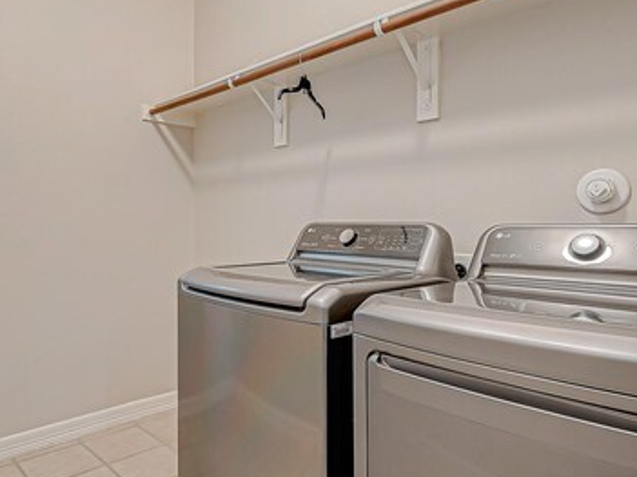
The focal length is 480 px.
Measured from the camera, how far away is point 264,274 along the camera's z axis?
1.36m

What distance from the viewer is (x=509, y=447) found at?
808 millimetres

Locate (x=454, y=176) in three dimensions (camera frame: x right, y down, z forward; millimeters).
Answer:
(440, -211, 1672)

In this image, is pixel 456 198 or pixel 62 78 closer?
pixel 456 198

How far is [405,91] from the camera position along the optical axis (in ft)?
5.83

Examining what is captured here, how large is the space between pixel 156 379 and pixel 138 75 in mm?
1672

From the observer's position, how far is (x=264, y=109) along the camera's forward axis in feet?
7.55

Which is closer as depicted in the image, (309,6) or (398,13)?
(398,13)

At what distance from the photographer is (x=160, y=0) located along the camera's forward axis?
8.27 ft

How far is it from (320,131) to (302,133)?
0.35 feet

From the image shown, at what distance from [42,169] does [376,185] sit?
153 centimetres

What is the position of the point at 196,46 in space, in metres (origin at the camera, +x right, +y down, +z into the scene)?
(-0.72, -1.13, 2.68)

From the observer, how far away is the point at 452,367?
0.86m

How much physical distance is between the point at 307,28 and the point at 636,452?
1885mm

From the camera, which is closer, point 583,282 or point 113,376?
point 583,282

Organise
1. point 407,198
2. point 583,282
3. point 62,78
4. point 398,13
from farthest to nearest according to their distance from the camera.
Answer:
point 62,78 → point 407,198 → point 398,13 → point 583,282

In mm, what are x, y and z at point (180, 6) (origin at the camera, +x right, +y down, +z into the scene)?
(-808, -1348, 2626)

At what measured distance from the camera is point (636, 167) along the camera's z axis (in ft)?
4.40

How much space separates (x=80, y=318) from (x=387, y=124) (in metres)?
1.71

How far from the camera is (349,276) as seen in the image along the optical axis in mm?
1339

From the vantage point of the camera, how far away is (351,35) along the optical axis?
161 centimetres

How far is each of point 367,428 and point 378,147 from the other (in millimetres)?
1135

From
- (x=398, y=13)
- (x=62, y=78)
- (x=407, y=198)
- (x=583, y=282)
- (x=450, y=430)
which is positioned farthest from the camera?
(x=62, y=78)
